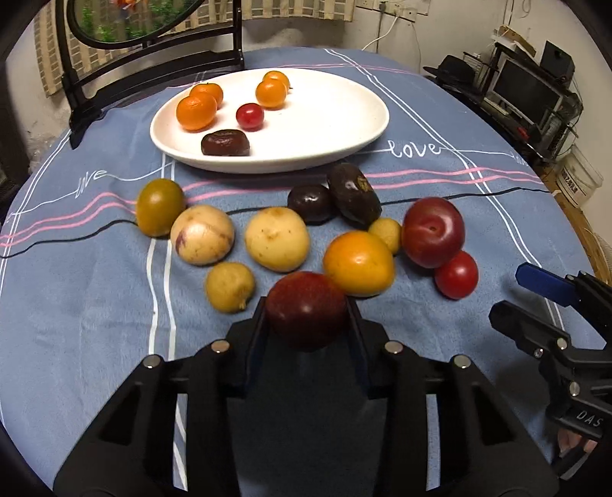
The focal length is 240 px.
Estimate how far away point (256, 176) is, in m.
0.184
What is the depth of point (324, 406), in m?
0.099
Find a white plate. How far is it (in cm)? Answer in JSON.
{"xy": [337, 126], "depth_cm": 23.0}
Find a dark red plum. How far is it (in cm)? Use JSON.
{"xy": [307, 309], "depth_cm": 9.6}
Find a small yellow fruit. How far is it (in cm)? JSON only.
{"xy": [230, 286], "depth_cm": 11.4}
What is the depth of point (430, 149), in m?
0.223
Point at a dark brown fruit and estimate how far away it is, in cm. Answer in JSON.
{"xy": [226, 143], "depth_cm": 16.3}
